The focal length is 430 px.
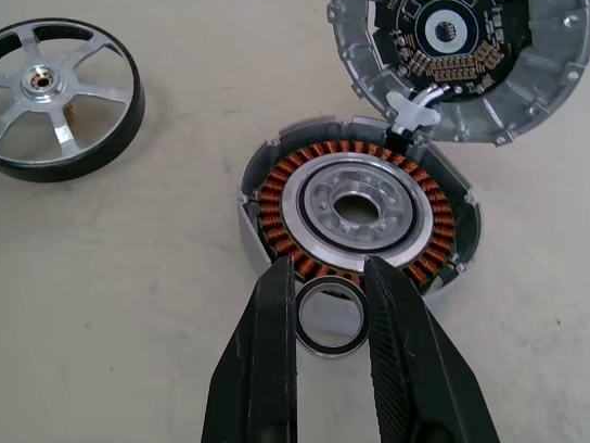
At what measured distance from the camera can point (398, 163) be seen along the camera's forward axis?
0.181 m

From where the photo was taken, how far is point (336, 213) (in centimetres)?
16.0

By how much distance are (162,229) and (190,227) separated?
12 millimetres

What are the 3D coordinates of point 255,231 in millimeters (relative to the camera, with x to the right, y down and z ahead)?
(-14, 3, 148)

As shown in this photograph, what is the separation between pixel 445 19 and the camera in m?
0.147

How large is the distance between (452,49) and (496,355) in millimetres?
112

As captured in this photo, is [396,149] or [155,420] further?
[396,149]

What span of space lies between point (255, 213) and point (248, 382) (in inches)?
3.99

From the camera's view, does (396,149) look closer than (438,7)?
No

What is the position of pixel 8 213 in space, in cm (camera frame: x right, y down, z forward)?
(-12.0, -0.3, 17.4)

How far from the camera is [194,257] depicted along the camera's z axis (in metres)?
0.170

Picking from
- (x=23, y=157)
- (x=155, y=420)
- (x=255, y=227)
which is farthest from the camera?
(x=23, y=157)

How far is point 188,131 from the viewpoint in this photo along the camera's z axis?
215mm

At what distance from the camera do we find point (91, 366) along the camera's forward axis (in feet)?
0.458

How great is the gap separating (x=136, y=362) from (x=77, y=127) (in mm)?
127

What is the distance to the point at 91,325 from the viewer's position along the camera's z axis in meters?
0.148

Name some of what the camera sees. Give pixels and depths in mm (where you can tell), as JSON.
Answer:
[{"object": "small ring", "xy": [330, 320]}, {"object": "raised lid", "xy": [464, 41], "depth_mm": 149}, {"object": "motor housing", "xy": [358, 215], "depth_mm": 169}]

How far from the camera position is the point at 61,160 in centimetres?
17.7
